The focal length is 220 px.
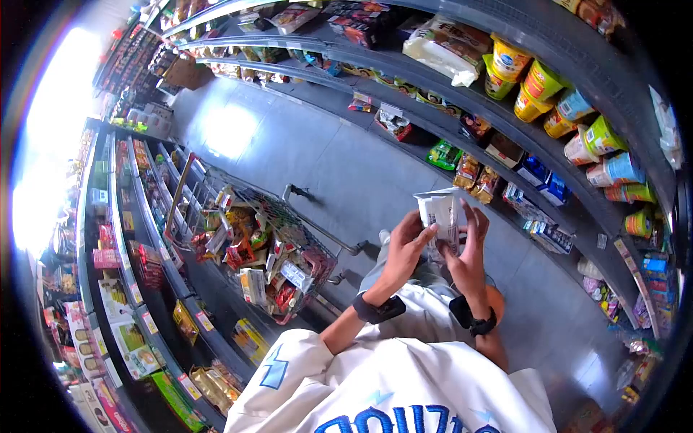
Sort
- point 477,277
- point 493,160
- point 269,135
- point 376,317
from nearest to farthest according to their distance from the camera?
point 477,277 → point 376,317 → point 493,160 → point 269,135

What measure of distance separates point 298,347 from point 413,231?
0.258m

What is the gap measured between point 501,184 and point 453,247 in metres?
0.959

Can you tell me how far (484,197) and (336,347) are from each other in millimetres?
996

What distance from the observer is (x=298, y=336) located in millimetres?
313

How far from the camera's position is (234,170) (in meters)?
2.079

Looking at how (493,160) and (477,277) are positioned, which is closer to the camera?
(477,277)

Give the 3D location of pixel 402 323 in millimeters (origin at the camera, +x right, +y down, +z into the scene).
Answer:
(92, 198, 381)

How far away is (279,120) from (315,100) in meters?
0.553

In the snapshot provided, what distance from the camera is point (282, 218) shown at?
0.951 m

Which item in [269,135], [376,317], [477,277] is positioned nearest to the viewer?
[477,277]

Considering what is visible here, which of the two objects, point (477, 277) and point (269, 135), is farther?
point (269, 135)

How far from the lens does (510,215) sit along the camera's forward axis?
1053 millimetres

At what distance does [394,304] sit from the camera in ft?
1.243

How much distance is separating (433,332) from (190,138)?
348.8cm

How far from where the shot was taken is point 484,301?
0.947 ft

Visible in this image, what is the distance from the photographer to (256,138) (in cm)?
201.7

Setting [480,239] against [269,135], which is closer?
[480,239]

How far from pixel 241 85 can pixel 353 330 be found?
96.96 inches

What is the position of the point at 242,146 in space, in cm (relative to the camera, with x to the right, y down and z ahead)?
(-121.4, -79.4, 208.7)

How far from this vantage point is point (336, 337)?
33.7 cm

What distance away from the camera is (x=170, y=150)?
193.0 cm

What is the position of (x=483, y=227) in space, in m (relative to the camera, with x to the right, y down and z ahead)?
(0.217, 0.013, 0.328)
